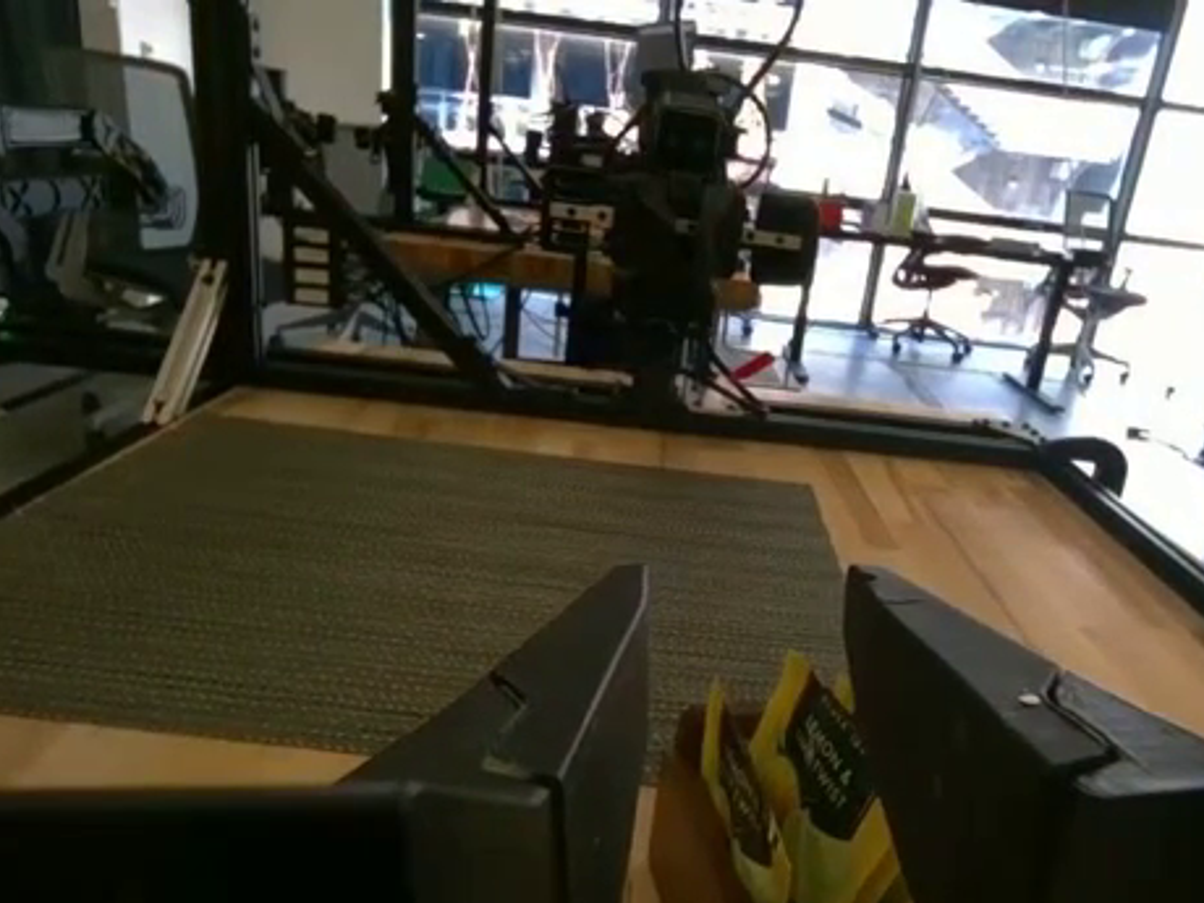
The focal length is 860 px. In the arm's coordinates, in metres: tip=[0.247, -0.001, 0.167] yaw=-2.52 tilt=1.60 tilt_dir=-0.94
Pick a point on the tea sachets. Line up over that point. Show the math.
Tea sachets: at (799, 760)
Going straight down, the gripper lands: below the image
Offset right in the image ≈ 0.035 m
Offset up in the image ≈ 0.120 m
Image right, in the arm's axes = (cos(yaw), sin(yaw)) = (cos(-2.52), sin(-2.52)) = (-0.813, -0.582)
Image up, in the arm's axes = (-sin(yaw), cos(yaw)) = (0.582, -0.813)
Move = offset right * image right + offset up * image up = 0.035 * (-0.813, -0.582) + 0.120 * (0.582, -0.813) = (0.041, -0.118) m
New position = tip + move = (0.247, -0.001) + (0.041, -0.118) = (0.288, -0.119) m
Length of the move = sqrt(0.041^2 + (-0.118)^2) = 0.125 m
Already lined up (within 0.02 m)? 0.125 >= 0.02, so no
